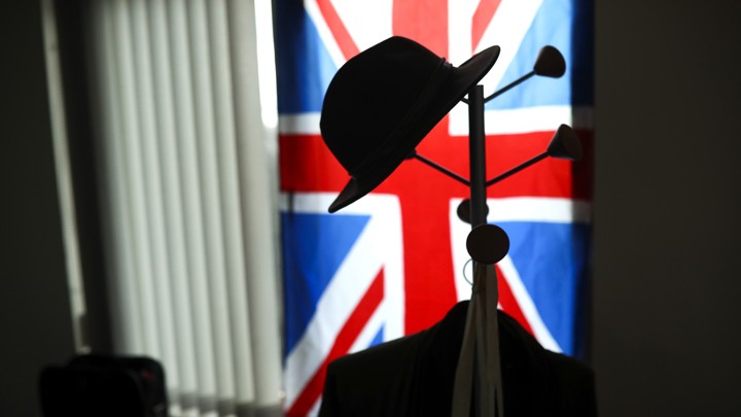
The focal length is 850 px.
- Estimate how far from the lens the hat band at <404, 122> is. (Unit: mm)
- 1045 mm
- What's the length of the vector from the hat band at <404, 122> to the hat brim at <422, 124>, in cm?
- 2.4 cm
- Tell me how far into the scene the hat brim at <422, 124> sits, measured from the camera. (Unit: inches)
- 40.7 in
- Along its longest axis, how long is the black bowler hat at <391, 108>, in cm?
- 29.1 cm
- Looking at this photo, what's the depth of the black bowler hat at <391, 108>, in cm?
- 105.7 cm
